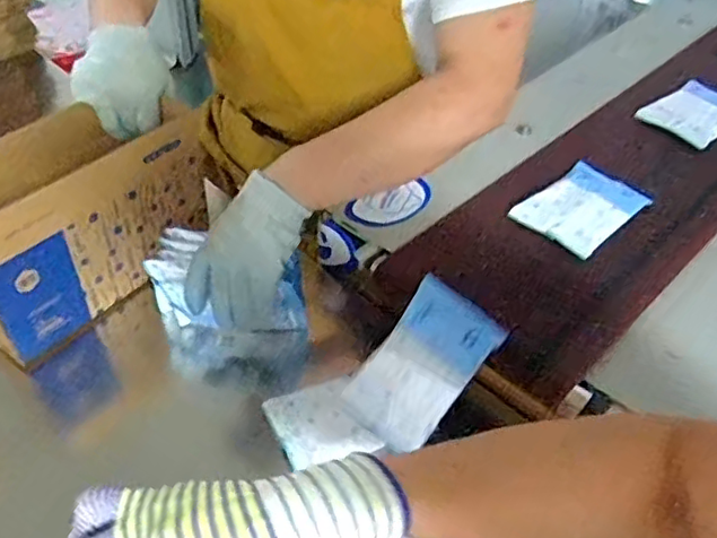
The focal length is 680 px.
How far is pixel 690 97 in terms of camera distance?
81.9 cm

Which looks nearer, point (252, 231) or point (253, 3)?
point (252, 231)

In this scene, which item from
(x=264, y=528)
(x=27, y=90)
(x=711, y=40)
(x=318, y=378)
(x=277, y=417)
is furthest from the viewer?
(x=27, y=90)

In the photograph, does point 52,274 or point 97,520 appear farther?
point 52,274

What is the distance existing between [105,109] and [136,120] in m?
0.03

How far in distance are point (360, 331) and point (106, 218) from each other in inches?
11.61

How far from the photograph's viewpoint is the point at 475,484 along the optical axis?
38.6cm

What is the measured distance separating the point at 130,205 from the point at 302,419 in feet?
0.86

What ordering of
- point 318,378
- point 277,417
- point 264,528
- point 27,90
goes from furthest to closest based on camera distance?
point 27,90, point 318,378, point 277,417, point 264,528

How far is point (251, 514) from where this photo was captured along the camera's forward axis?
0.31 m

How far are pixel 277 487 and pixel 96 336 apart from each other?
16.59 inches

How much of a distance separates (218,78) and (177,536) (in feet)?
2.08

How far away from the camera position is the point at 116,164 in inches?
24.33

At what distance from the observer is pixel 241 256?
2.012 ft

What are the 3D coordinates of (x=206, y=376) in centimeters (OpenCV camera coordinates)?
(-15.8, 11.2, 69.7)

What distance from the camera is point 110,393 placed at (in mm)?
701

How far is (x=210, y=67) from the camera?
814 millimetres

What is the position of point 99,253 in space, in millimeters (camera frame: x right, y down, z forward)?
(-247, -15, 638)

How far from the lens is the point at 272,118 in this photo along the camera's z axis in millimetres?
825

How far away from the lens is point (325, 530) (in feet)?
1.05

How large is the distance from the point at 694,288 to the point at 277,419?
40.26 inches

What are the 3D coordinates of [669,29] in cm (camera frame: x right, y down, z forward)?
(45.6, -35.1, 102.2)

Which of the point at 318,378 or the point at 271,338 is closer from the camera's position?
the point at 271,338
